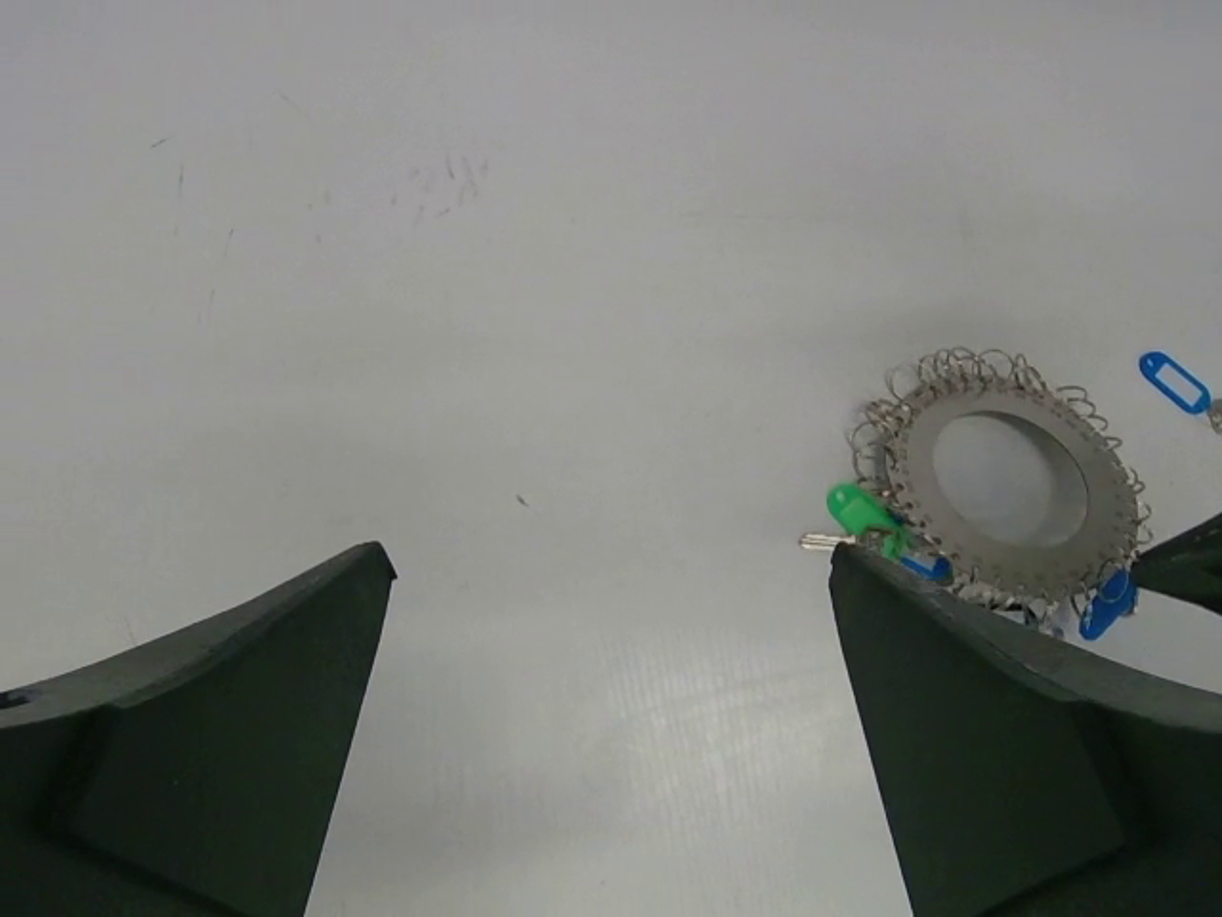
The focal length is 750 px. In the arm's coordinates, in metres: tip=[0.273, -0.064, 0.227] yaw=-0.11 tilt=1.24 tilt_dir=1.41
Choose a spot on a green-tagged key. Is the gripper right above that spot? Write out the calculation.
Green-tagged key: pixel (854, 507)
Where the gripper would land: (546, 666)
Gap right in the picture ≈ 0.160 m
Gap up in the picture ≈ 0.083 m
Picture right, in the arm's axes = (cos(yaw), sin(yaw)) = (cos(-0.11), sin(-0.11)) = (0.994, -0.110)
Picture up, in the arm's axes = (-sin(yaw), cos(yaw)) = (0.110, 0.994)
Move = gap right · picture right + gap up · picture up = 0.160 · (0.994, -0.110) + 0.083 · (0.110, 0.994) = (0.168, 0.065) m
New position = tip + move = (0.273, -0.064) + (0.168, 0.065) = (0.441, 0.001) m
Length of the move = √(0.168² + 0.065²) = 0.180 m
Lined up (within 0.02 m)? 0.180 ≥ 0.02, so no
